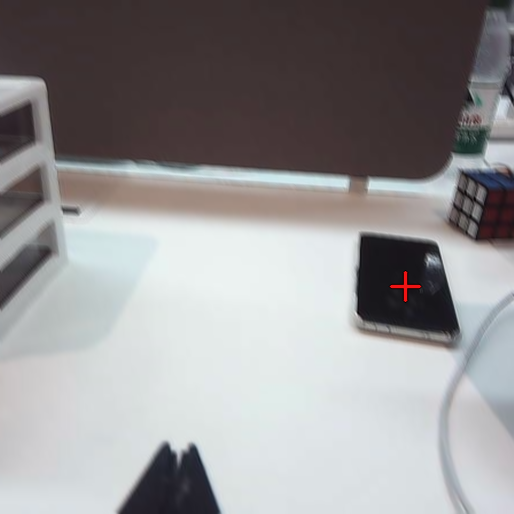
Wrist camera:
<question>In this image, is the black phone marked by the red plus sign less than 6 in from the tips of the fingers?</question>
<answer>no</answer>
